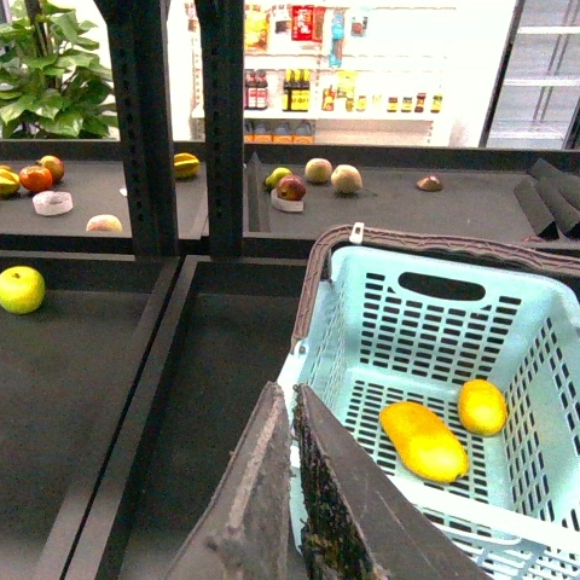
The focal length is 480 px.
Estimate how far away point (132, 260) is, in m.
0.900
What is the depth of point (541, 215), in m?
1.210
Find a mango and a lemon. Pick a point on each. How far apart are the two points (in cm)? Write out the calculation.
Mango: pixel (422, 441), depth ≈ 54.0 cm
Lemon: pixel (481, 406), depth ≈ 60.5 cm
Gap across the image ≈ 10.3 cm
Depth gap = 60.5 − 54.0 = 6.5 cm
Total distance = √(gap across the image² + depth gap²) = √(10.3² + 6.5²) = 12.2 cm
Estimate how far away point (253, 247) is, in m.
0.944
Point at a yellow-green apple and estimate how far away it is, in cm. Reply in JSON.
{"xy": [22, 288], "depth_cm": 83.9}
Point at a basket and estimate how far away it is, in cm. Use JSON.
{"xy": [564, 338], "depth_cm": 51.8}
